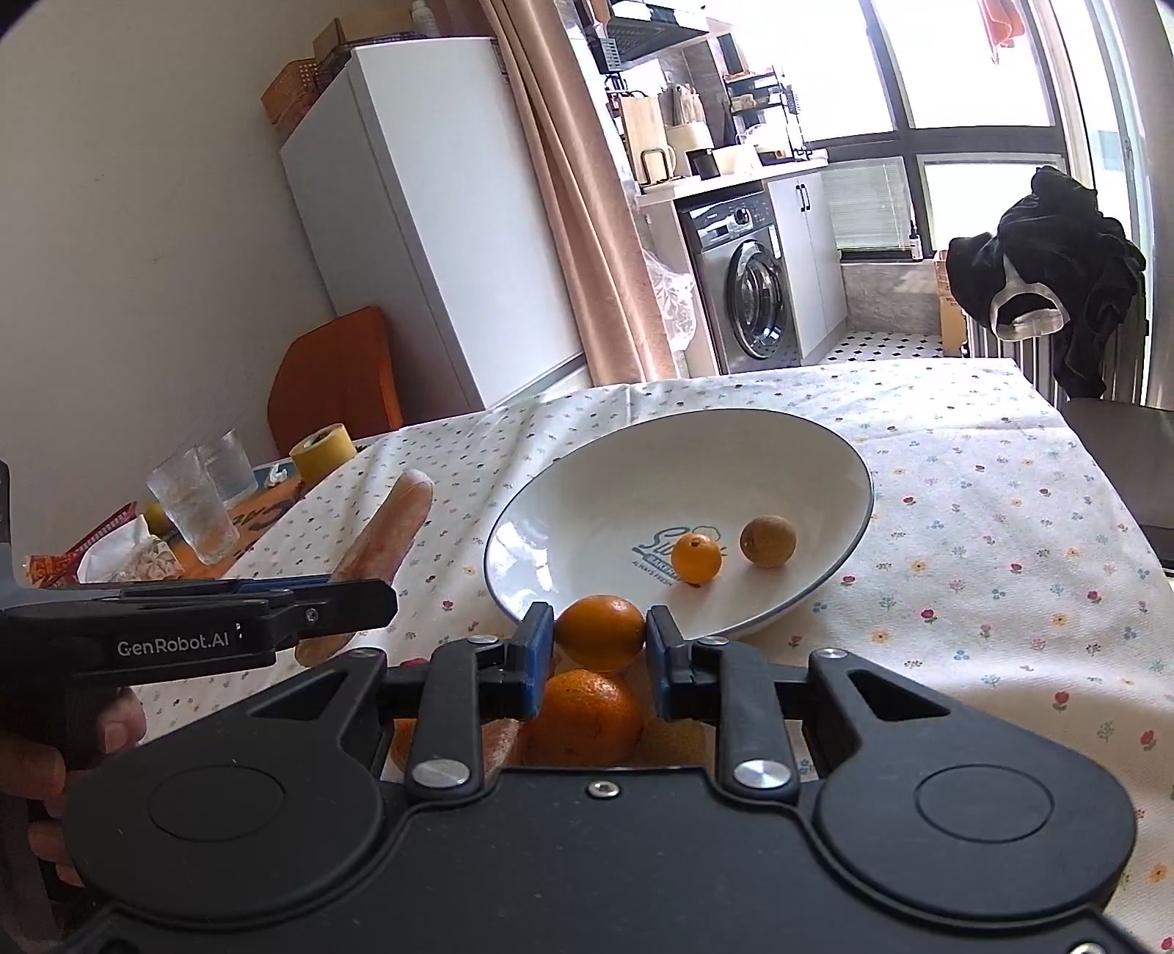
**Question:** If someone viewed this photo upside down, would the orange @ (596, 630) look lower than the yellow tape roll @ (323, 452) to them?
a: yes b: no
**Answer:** b

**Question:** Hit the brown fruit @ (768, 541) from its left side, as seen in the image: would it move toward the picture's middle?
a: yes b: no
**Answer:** b

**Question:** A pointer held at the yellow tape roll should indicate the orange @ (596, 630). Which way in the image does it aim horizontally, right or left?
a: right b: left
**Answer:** a

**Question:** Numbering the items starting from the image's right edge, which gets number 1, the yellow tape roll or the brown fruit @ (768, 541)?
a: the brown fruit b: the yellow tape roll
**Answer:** a

